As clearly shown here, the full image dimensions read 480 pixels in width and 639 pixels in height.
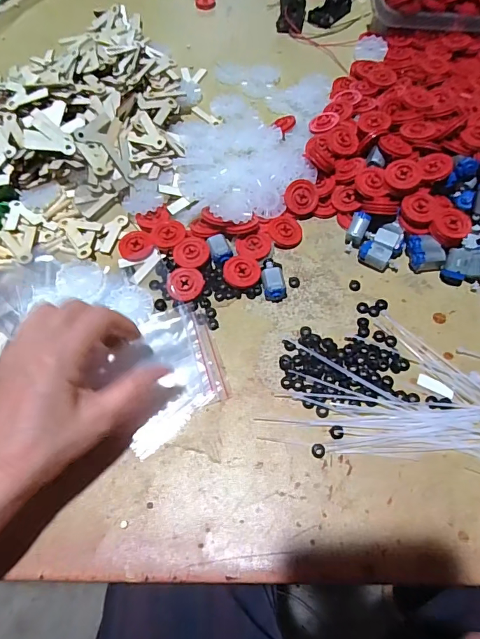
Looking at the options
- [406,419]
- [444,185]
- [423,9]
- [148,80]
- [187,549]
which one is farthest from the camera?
[423,9]

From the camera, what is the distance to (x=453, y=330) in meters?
0.351

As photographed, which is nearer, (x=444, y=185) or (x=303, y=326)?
(x=303, y=326)

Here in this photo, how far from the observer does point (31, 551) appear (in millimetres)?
278

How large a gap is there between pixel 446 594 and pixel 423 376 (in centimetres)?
30.8

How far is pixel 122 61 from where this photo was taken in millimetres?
475

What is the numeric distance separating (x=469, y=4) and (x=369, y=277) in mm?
392

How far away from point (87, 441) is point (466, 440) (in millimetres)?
268

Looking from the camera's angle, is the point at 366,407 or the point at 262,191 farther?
the point at 262,191

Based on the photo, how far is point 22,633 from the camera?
2.742ft

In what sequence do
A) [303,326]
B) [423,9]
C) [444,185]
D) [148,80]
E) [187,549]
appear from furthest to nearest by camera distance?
1. [423,9]
2. [148,80]
3. [444,185]
4. [303,326]
5. [187,549]

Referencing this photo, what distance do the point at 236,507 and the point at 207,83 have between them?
18.42 inches

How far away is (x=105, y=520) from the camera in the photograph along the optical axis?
0.285 metres

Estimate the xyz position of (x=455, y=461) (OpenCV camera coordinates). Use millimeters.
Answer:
(156, 103, 300)

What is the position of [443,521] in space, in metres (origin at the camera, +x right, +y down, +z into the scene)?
(0.138, 0.137, 0.279)

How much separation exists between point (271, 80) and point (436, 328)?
0.358 m

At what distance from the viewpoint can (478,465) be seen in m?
0.298

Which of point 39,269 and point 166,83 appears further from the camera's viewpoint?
point 166,83

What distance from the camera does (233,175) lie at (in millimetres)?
415

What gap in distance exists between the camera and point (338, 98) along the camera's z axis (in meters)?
0.462

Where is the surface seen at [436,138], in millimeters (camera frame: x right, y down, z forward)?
(186, -171, 389)

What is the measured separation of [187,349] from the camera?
342 mm

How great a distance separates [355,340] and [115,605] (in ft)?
1.009
